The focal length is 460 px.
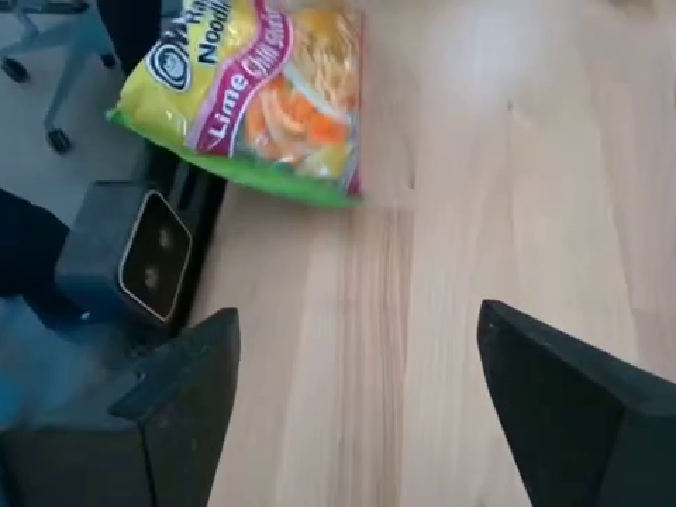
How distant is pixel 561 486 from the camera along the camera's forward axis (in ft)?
0.258

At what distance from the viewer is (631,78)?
0.262 metres

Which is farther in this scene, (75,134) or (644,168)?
(75,134)

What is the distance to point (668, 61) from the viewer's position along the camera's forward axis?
26.7cm

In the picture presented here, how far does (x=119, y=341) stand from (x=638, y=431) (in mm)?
188

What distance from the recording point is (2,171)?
1.196m

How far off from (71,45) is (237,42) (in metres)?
1.578

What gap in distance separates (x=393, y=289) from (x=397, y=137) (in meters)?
0.088

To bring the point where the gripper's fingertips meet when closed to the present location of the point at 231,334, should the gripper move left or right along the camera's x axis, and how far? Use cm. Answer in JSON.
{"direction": "left", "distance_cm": 2.6}

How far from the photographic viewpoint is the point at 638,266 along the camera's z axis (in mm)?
210

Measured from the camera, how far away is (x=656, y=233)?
0.217 meters

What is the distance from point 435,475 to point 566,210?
0.137 metres

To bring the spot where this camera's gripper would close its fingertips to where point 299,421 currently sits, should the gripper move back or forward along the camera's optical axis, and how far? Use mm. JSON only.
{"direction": "forward", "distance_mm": 72}

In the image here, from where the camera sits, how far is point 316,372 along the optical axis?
7.49 inches

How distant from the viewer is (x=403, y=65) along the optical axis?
27.1 cm

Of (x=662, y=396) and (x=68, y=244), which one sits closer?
(x=662, y=396)

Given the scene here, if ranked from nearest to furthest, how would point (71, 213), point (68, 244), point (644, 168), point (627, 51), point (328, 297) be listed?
point (68, 244) → point (328, 297) → point (644, 168) → point (627, 51) → point (71, 213)

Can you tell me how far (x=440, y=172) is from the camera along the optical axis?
9.26 inches

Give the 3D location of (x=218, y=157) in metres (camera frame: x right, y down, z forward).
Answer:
(-0.052, -0.042, 0.194)

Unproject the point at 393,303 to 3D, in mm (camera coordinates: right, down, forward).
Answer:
(24, 22, 203)

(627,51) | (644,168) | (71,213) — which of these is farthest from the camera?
(71,213)

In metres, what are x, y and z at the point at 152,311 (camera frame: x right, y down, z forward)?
(-0.073, 0.023, 0.174)

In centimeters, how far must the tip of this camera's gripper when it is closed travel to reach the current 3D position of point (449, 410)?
9.4

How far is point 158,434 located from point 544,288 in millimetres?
186

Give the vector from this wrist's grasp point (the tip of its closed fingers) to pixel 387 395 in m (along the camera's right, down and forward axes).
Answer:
(0.016, 0.039, 0.076)

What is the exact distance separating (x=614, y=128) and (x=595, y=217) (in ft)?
0.194
